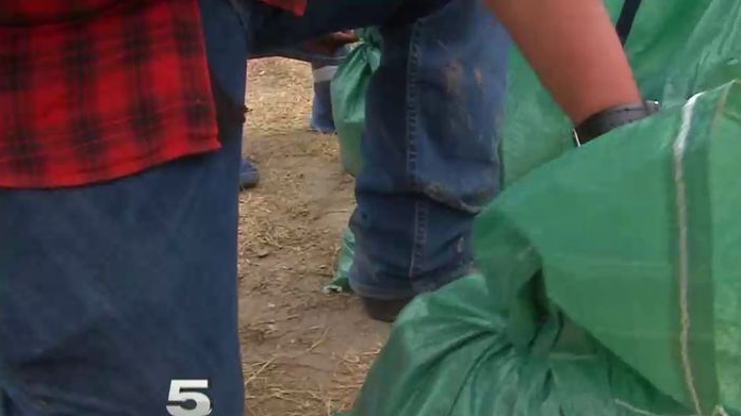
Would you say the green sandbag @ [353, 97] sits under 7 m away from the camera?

Yes

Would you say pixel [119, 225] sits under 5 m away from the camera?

Yes

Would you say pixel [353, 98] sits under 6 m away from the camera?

Yes

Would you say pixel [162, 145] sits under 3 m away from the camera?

Yes

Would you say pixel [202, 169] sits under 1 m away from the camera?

No

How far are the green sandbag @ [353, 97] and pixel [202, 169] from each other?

0.8 m

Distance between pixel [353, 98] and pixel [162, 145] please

0.9 m

